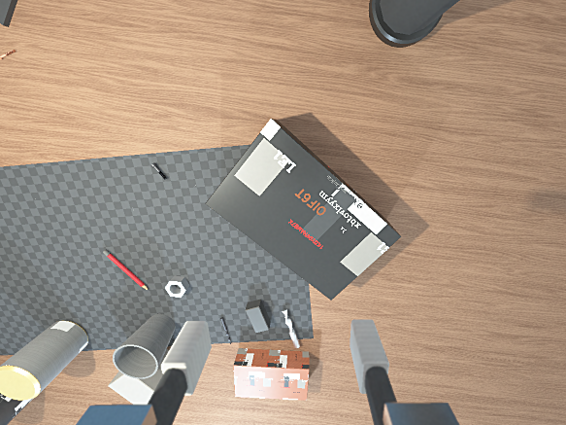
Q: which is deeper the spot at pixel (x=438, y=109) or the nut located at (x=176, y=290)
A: the nut located at (x=176, y=290)
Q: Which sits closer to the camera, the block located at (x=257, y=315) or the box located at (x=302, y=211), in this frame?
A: the box
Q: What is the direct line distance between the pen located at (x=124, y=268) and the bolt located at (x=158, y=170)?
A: 19.5cm
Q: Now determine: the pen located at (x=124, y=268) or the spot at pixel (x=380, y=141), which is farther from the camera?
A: the pen located at (x=124, y=268)
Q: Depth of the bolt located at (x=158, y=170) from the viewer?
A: 42.3cm
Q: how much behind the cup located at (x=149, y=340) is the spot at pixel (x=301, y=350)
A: 7.2cm
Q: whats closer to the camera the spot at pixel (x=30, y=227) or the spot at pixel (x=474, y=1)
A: the spot at pixel (x=474, y=1)
